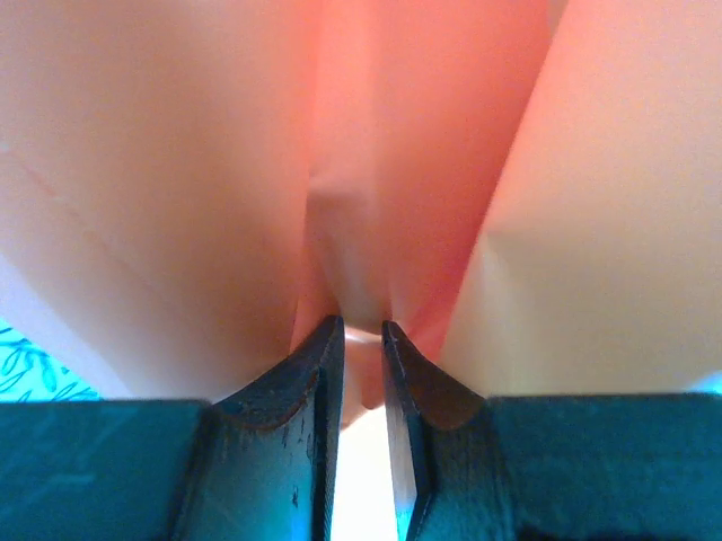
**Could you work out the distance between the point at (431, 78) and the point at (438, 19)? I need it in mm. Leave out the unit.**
14

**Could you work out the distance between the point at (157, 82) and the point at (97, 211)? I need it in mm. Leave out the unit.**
32

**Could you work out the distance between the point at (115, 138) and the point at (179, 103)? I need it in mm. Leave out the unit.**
16

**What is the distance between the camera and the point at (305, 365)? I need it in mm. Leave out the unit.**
100

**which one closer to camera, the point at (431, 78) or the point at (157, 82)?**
point at (157, 82)

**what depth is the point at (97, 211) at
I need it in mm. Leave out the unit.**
101

